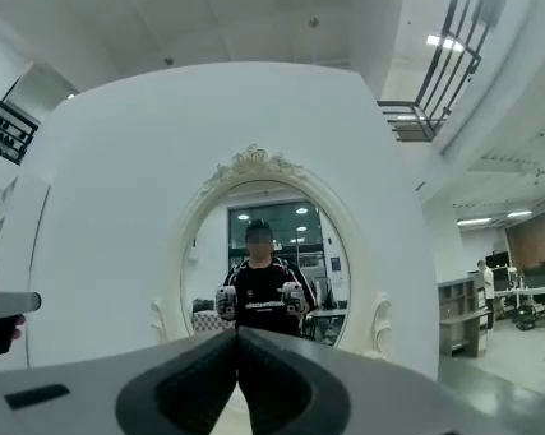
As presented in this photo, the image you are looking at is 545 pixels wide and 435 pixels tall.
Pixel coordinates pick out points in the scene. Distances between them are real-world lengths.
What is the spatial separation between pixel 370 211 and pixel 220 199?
418 millimetres

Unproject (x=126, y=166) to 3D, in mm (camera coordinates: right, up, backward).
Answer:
(-601, 232, -662)

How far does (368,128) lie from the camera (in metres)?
0.609

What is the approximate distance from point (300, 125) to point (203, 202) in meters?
0.404

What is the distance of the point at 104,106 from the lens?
0.974 m

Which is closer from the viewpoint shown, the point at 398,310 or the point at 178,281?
the point at 398,310

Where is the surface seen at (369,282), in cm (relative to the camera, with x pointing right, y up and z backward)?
(22.5, -14.3, -41.3)

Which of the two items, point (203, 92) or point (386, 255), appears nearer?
point (386, 255)

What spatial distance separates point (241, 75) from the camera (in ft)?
2.557

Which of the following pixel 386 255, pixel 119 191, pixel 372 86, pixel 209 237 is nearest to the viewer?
pixel 386 255

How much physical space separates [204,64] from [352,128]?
89.1cm

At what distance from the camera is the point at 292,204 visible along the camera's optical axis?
1.762 ft

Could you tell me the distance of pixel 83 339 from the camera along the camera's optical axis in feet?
1.445

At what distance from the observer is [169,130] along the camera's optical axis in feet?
2.269

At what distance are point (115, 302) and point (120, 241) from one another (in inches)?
8.60

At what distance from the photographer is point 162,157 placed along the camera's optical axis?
639 millimetres

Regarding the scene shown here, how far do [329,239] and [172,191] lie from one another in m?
0.499

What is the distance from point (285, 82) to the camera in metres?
0.727

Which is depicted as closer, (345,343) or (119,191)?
(345,343)

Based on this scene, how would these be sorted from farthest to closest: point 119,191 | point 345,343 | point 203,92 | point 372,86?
1. point 372,86
2. point 203,92
3. point 119,191
4. point 345,343

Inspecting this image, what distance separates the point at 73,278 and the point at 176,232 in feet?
1.998

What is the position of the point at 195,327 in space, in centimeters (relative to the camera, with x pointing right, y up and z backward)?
(-20.7, -30.7, -45.5)

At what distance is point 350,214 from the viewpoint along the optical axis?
18.68 inches
